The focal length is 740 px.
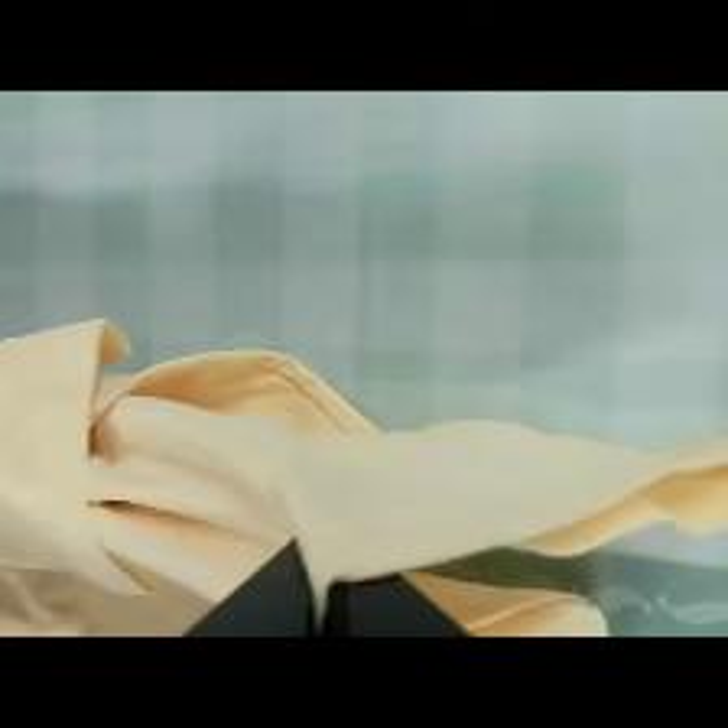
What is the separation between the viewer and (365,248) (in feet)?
1.174

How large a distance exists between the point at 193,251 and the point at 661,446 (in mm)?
245

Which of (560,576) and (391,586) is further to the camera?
(560,576)

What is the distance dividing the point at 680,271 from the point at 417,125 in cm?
13.2

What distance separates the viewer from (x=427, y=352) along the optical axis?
0.352 m

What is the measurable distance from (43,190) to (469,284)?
9.85 inches

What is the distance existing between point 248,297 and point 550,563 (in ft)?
0.639

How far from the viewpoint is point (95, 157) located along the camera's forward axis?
0.411 metres

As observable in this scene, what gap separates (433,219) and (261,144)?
0.098m

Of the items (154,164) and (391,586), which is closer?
(391,586)

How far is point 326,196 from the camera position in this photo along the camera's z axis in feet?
1.190

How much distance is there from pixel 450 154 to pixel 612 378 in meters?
0.124

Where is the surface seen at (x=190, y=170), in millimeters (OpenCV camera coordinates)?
(-66, -122, 389)

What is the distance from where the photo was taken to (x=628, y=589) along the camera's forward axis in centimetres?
32.1

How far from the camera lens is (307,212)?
1.205 feet

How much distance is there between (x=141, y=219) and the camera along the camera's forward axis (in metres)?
0.403

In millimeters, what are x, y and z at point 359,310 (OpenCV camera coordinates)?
(21, -46, 363)

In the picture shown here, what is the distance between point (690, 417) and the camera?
0.310 metres

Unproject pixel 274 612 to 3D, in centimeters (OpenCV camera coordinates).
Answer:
(-0.8, 3.9, 14.1)

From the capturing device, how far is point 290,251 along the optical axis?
0.373 meters
